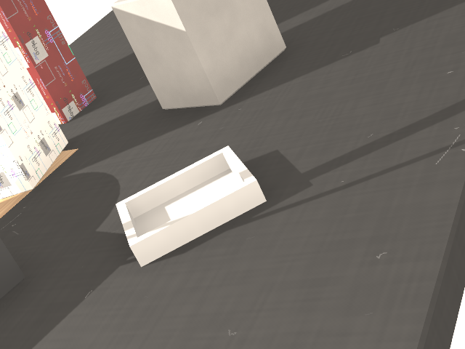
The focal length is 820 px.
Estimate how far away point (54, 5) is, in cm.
421.1
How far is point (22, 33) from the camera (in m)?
0.879
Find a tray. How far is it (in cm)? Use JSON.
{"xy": [184, 198], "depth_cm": 60.3}
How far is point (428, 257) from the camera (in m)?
0.423
